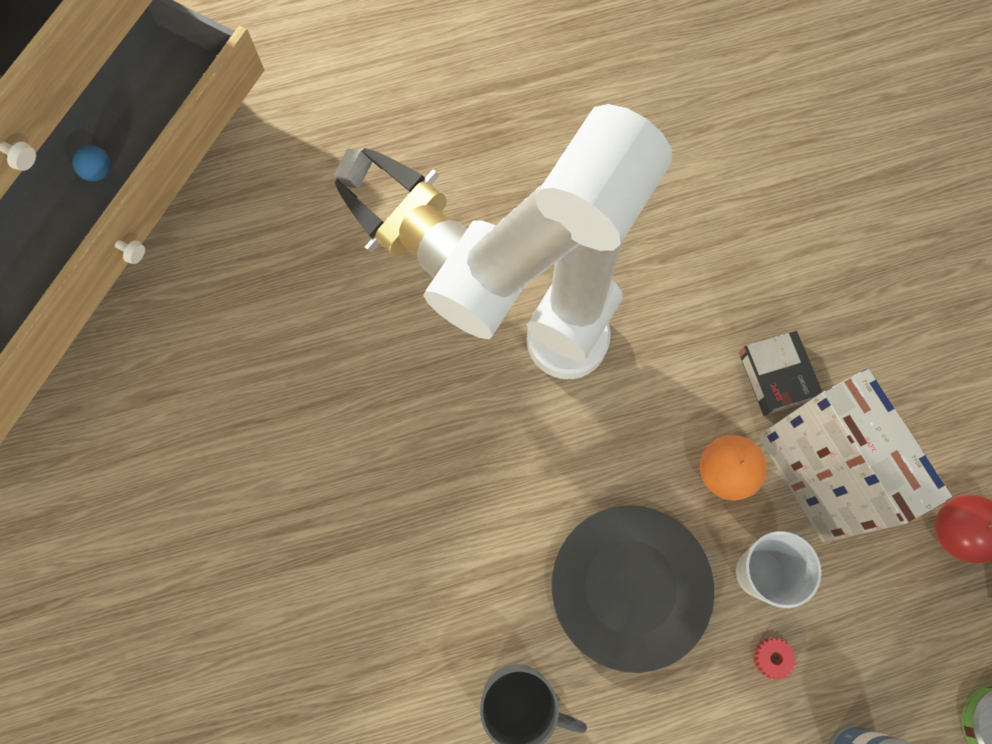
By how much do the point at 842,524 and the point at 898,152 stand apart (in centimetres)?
54.8

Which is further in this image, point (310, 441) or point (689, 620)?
point (310, 441)

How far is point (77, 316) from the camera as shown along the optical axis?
102.5cm

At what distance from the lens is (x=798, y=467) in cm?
104.1

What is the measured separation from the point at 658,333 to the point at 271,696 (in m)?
0.65

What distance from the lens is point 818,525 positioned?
3.493 feet

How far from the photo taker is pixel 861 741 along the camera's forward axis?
94.8 cm

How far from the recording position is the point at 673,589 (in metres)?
1.06

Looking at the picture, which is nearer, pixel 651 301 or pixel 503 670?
pixel 503 670

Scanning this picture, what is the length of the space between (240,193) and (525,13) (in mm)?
481

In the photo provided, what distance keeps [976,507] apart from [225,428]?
0.90 metres

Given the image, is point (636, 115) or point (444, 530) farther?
point (444, 530)

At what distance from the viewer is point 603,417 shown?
3.676 ft

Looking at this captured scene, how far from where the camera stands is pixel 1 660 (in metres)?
1.04

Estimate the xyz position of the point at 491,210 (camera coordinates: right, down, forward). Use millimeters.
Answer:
(-6, -218, 1195)

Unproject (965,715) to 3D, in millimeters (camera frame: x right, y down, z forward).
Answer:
(538, 394, 1016)

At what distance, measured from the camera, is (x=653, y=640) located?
104.1cm

